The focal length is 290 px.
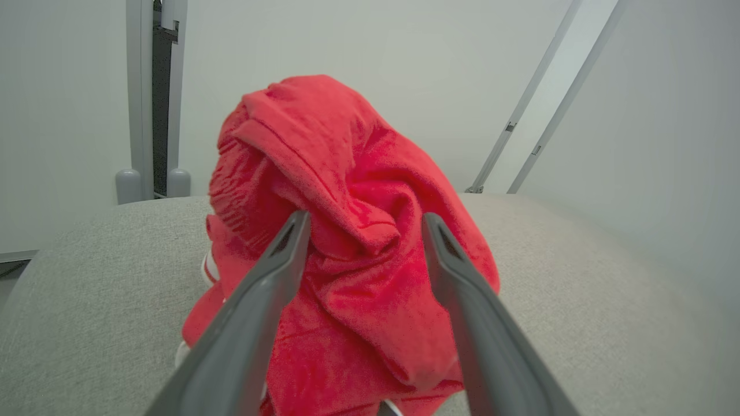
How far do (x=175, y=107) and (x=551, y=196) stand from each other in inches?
43.47

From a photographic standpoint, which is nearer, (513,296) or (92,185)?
(513,296)

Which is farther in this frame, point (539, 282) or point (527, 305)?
point (539, 282)

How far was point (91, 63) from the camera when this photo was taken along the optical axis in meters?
0.391

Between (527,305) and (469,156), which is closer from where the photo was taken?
(527,305)

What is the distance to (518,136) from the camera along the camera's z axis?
1.101 meters

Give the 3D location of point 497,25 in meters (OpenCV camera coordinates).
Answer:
(0.359, -0.507, 0.771)

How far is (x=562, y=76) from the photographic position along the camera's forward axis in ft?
3.133

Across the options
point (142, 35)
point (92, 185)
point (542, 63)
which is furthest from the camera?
point (542, 63)

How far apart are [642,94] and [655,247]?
16.73 inches

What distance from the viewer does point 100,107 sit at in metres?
0.425

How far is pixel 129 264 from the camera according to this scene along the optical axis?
0.703 feet

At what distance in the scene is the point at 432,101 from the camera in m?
0.806

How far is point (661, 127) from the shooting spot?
2.356ft

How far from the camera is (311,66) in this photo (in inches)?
22.40

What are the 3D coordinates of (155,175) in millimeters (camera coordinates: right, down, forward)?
(-410, -60, 532)

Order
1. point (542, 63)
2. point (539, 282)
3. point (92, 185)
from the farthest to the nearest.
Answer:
point (542, 63) > point (92, 185) > point (539, 282)

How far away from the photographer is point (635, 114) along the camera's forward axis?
771mm

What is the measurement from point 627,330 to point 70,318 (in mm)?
515

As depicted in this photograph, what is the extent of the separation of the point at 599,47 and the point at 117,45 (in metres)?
1.220

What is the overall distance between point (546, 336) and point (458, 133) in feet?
2.636

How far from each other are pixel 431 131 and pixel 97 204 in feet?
2.689

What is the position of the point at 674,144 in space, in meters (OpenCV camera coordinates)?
(0.796, -0.163, 0.694)
